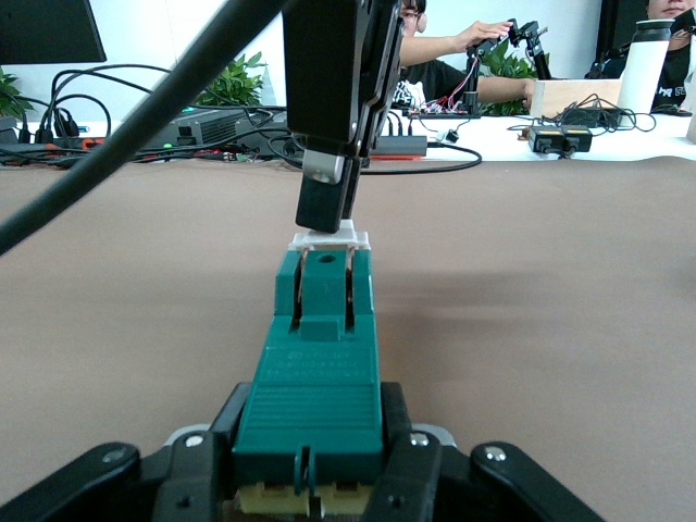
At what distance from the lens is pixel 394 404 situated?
0.459ft

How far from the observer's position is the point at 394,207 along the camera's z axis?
1.371ft

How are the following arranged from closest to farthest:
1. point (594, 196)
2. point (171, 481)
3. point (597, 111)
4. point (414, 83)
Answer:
point (171, 481), point (594, 196), point (597, 111), point (414, 83)

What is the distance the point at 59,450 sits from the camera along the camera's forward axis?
157mm

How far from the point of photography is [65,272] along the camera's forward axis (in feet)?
0.975

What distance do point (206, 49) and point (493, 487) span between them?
0.387 ft

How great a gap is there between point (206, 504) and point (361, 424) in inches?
2.05

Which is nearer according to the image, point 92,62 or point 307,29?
point 307,29

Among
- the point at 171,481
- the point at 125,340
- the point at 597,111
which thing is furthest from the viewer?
the point at 597,111

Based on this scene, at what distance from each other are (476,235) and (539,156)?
0.432m

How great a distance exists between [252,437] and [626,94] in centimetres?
118.2

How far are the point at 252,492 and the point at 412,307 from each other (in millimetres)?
146

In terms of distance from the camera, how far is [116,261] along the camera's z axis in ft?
1.027

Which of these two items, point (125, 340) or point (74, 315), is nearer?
point (125, 340)

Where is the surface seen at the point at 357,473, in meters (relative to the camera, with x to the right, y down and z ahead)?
(0.002, 0.059, 0.118)

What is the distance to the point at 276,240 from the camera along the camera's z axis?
34.2 centimetres

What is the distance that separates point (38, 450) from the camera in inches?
6.19

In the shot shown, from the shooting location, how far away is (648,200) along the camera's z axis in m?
0.421

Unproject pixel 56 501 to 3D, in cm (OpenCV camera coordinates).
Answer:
(-6.4, 5.1, 9.1)

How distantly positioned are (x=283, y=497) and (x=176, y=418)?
72 millimetres

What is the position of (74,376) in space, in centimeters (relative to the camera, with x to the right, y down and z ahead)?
(-12.9, 5.2, 19.5)

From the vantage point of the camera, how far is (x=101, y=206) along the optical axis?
1.445 ft

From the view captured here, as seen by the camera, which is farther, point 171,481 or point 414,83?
point 414,83
